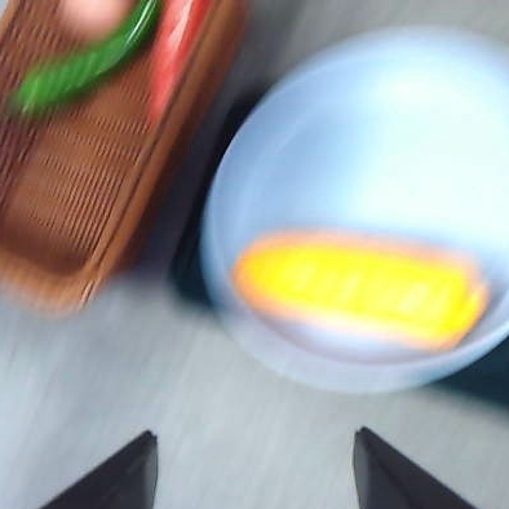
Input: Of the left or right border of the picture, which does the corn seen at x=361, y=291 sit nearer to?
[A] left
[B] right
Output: B
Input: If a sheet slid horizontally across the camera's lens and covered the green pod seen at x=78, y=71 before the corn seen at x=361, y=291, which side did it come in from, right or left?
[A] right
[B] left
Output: B
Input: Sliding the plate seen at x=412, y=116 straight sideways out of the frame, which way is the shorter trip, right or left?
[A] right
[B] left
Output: A
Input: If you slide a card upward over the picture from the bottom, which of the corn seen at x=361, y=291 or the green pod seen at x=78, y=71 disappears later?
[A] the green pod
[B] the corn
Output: A
